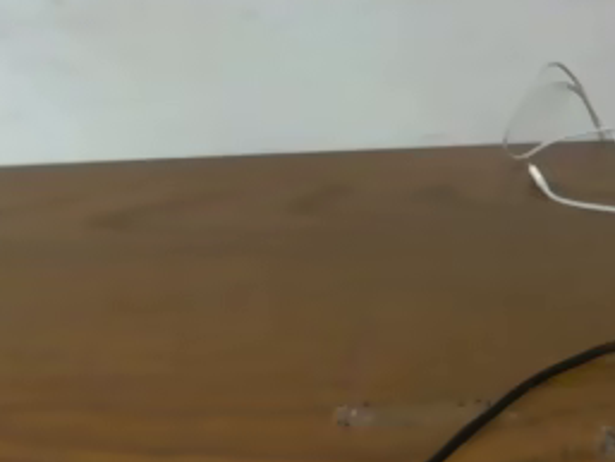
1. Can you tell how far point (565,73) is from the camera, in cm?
60.0
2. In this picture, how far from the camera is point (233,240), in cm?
50.0
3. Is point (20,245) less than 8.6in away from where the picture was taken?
No
